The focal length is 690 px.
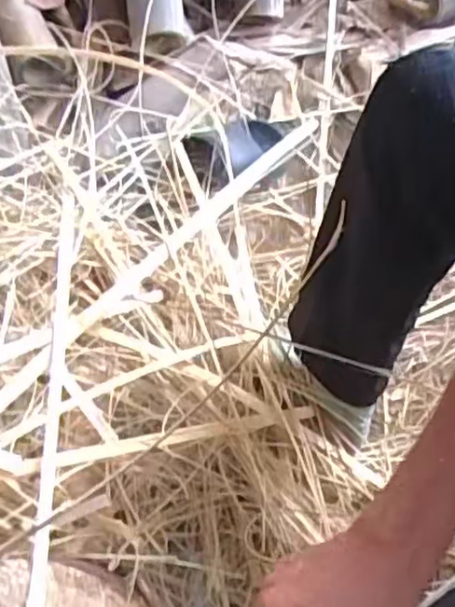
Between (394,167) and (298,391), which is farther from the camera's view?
(298,391)

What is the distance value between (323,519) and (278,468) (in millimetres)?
76

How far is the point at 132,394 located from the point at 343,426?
0.824ft

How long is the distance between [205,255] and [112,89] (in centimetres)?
32.1

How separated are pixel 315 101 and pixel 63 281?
49.4 cm

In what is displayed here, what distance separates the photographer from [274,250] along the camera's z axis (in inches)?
38.90

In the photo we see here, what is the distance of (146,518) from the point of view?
777 millimetres

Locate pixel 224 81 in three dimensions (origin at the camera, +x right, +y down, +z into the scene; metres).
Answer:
(-0.003, -0.335, 1.066)

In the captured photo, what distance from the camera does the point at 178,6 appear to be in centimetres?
103.3

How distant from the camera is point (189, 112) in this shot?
1031mm

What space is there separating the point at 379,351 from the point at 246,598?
307 mm

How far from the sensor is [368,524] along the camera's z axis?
0.423 meters

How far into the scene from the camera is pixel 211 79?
105.6cm

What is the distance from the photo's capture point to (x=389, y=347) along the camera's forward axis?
2.314ft

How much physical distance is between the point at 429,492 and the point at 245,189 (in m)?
0.650

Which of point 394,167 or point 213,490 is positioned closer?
point 394,167

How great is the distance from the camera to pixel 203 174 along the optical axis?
986 millimetres

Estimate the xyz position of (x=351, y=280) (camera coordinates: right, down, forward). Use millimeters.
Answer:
(128, -22, 700)

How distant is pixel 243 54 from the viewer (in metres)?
1.106

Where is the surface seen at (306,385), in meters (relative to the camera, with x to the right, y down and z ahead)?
(0.091, 0.095, 0.784)
